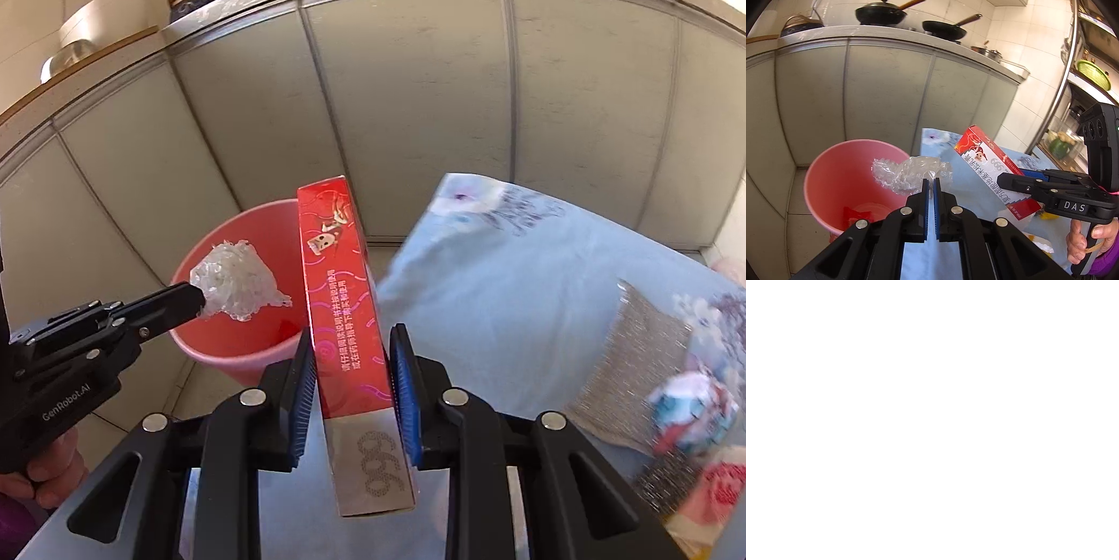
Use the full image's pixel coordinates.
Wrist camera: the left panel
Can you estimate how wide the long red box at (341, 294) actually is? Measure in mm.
About 23 mm.
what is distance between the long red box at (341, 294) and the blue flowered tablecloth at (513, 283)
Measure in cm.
About 19.6 cm.
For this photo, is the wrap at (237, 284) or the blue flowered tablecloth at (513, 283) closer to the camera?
The wrap.
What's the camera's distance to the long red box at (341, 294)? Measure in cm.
About 11.7 cm.
